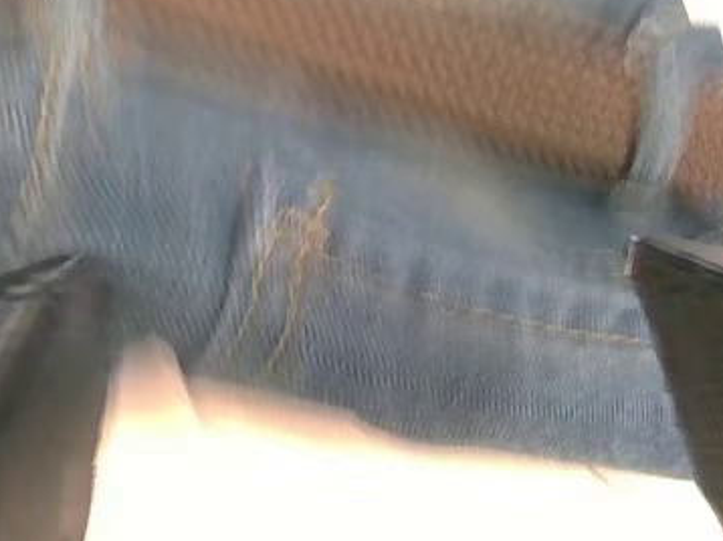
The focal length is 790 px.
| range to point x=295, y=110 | 12.1 cm. |
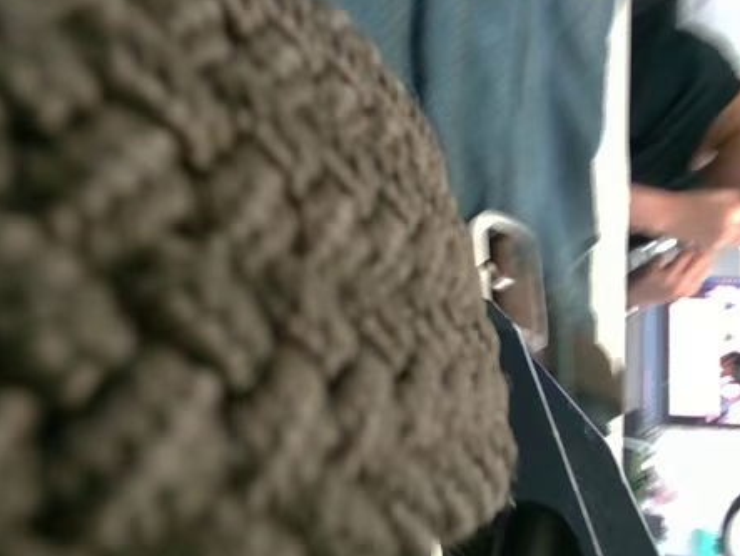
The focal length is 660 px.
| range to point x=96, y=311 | 4.4 cm. |
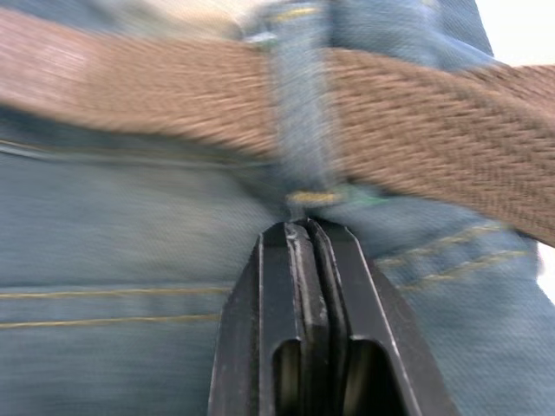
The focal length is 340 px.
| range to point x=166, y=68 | 9.4 cm. |
